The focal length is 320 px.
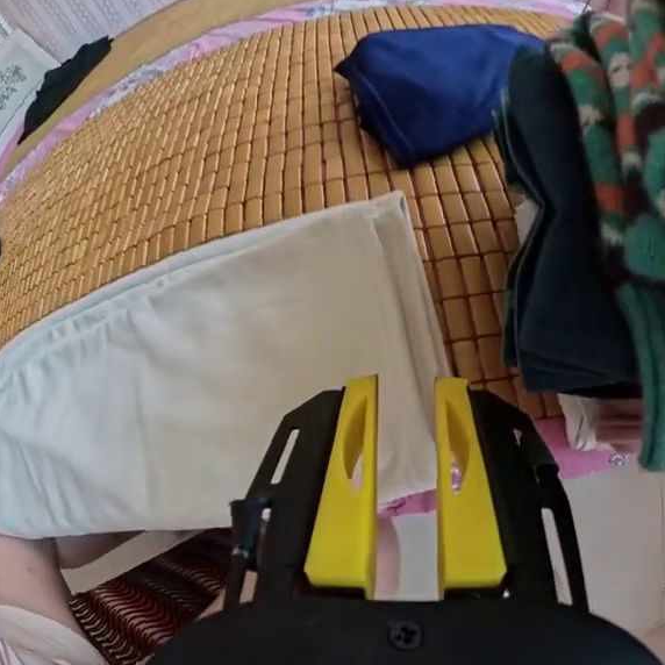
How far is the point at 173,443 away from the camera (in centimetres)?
26.6

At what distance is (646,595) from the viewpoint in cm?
34.6

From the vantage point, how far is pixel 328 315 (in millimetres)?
254

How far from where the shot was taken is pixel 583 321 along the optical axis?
0.107m

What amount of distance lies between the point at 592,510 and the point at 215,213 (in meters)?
0.850

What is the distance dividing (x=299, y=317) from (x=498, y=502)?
0.216 m

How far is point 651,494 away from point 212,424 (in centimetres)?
88.2

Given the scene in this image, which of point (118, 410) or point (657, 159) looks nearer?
point (657, 159)

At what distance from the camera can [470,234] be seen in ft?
0.837

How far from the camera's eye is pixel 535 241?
0.435 feet

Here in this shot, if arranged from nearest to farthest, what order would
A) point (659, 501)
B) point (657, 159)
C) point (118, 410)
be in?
point (657, 159) → point (118, 410) → point (659, 501)

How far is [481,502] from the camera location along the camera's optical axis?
0.061 m

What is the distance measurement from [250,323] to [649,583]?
100.0 centimetres

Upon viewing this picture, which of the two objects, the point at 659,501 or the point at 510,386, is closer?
the point at 510,386

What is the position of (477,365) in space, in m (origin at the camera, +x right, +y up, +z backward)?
(0.107, -0.023, -0.223)

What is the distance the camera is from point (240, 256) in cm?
29.0

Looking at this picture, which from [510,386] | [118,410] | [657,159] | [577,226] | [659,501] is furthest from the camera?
[659,501]

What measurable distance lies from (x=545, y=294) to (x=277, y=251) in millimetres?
219

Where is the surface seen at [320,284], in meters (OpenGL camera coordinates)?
(-0.010, 0.038, -0.262)

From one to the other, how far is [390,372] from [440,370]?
0.120ft

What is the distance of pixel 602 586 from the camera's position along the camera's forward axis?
402 millimetres

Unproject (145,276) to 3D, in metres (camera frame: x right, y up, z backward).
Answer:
(-0.196, 0.062, -0.317)

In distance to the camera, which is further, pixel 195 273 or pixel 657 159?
pixel 195 273
